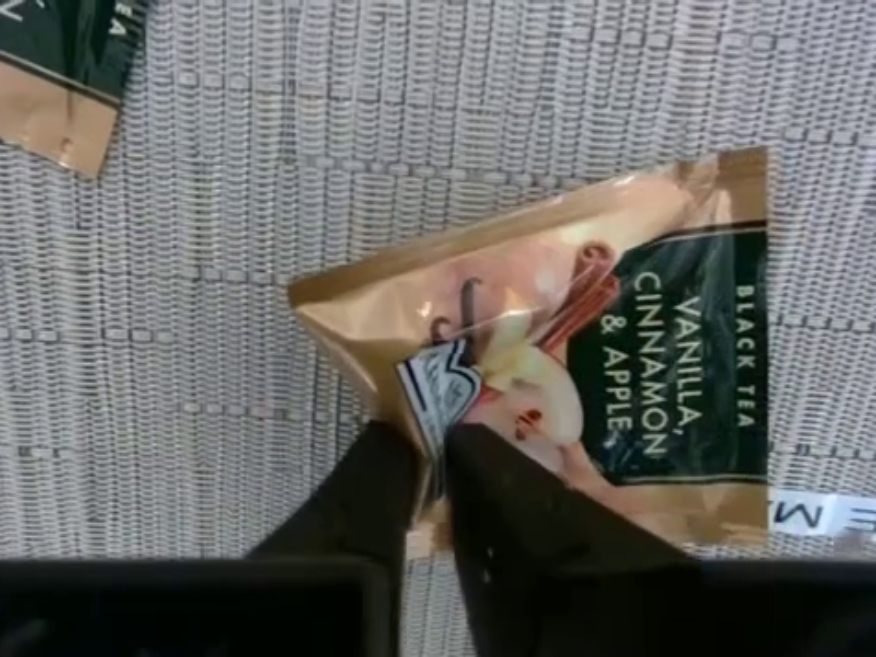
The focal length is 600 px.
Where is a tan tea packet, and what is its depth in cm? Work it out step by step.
Location: (556, 322)
Edge pixels: (336, 360), (764, 344)
Apparent span = sqrt((764 - 336)**2 + (360 - 344)**2) = 428 px
Physical span ~ 7.1 cm
Depth = focal length * physical span / apparent span = 600 * 7.1 / 428 = 10.0 cm
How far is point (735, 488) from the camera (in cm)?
10.5
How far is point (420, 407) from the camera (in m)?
0.096
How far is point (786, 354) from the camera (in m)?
0.110
